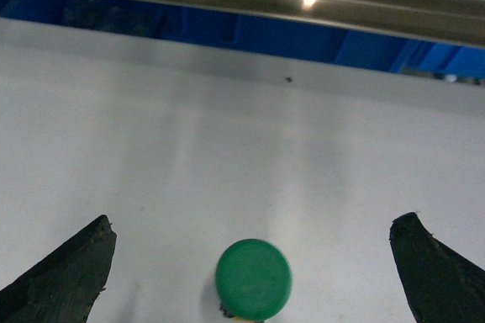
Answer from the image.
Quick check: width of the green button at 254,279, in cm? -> 3.5 cm
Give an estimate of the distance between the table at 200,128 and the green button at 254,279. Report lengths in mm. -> 152 mm
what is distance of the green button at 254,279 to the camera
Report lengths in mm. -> 158 mm
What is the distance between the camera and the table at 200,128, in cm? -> 28.3 cm
